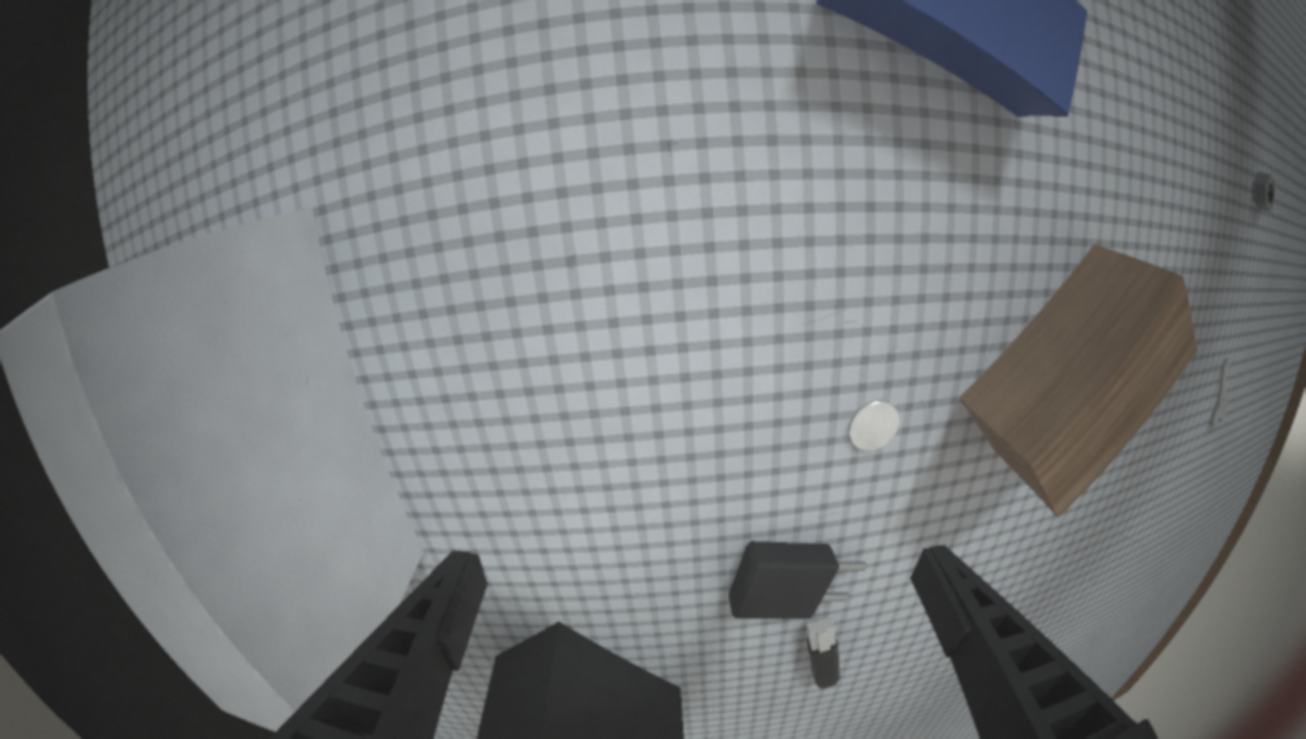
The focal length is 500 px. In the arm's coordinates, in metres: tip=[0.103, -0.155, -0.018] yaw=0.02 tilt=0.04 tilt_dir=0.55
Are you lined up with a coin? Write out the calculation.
Coin: at (874, 425)
Going straight down, the gripper lands at: (682, 402)
Error right in the image: about 0.067 m
Error up in the image: about -0.009 m
Image right, in the arm's axes = (cos(yaw), sin(yaw)) = (cos(0.02), sin(0.02)) = (1.000, 0.020)
Image up, in the arm's axes = (-sin(yaw), cos(yaw)) = (-0.020, 1.000)
Move = error right * image right + error up * image up = 0.067 * (1.000, 0.020) + (-0.009) * (-0.020, 1.000) = (0.067, -0.008) m
Target = tip + move = (0.103, -0.155) + (0.067, -0.008) = (0.170, -0.163) m
Length of the move = sqrt(0.067^2 + (-0.008)^2) = 0.067 m
Lined up (within 0.02 m)? 0.067 >= 0.02, so no
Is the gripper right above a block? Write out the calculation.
Block: at (1084, 373)
Going straight down, the gripper lands at: (682, 402)
Error right in the image: about 0.126 m
Error up in the image: about 0.025 m
Image right, in the arm's axes = (cos(yaw), sin(yaw)) = (cos(0.02), sin(0.02)) = (1.000, 0.020)
Image up, in the arm's axes = (-sin(yaw), cos(yaw)) = (-0.020, 1.000)
Move = error right * image right + error up * image up = 0.126 * (1.000, 0.020) + 0.025 * (-0.020, 1.000) = (0.126, 0.028) m
Target = tip + move = (0.103, -0.155) + (0.126, 0.028) = (0.229, -0.127) m
Length of the move = sqrt(0.126^2 + 0.028^2) = 0.129 m
Lined up (within 0.02 m)? 0.129 >= 0.02, so no
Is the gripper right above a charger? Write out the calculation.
Charger: at (786, 579)
Going straight down, the gripper lands at: (682, 402)
Error right in the image: about 0.041 m
Error up in the image: about -0.069 m
Image right, in the arm's axes = (cos(yaw), sin(yaw)) = (cos(0.02), sin(0.02)) = (1.000, 0.020)
Image up, in the arm's axes = (-sin(yaw), cos(yaw)) = (-0.020, 1.000)
Move = error right * image right + error up * image up = 0.041 * (1.000, 0.020) + (-0.069) * (-0.020, 1.000) = (0.042, -0.068) m
Target = tip + move = (0.103, -0.155) + (0.042, -0.068) = (0.145, -0.223) m
Length of the move = sqrt(0.042^2 + (-0.068)^2) = 0.080 m
Lined up (within 0.02 m)? 0.080 >= 0.02, so no
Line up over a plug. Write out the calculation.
Plug: at (823, 653)
Going straight down, the gripper lands at: (682, 402)
Error right in the image: about 0.069 m
Error up in the image: about -0.127 m
Image right, in the arm's axes = (cos(yaw), sin(yaw)) = (cos(0.02), sin(0.02)) = (1.000, 0.020)
Image up, in the arm's axes = (-sin(yaw), cos(yaw)) = (-0.020, 1.000)
Move = error right * image right + error up * image up = 0.069 * (1.000, 0.020) + (-0.127) * (-0.020, 1.000) = (0.072, -0.126) m
Target = tip + move = (0.103, -0.155) + (0.072, -0.126) = (0.175, -0.281) m
Length of the move = sqrt(0.072^2 + (-0.126)^2) = 0.145 m
Lined up already (within 0.02 m)? 0.145 >= 0.02, so no
